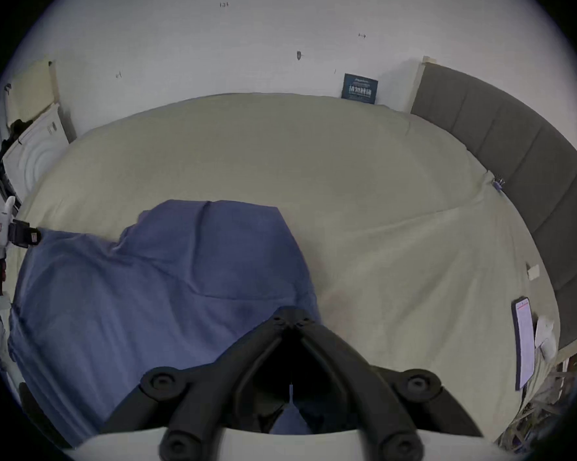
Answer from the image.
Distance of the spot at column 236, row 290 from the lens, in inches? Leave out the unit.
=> 6.1
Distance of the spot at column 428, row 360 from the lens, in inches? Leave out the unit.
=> 4.4
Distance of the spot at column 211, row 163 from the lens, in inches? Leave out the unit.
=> 10.7
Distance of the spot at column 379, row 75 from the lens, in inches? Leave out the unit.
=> 24.1
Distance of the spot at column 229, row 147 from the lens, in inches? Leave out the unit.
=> 11.9
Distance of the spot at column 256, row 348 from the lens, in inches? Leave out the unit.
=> 2.6
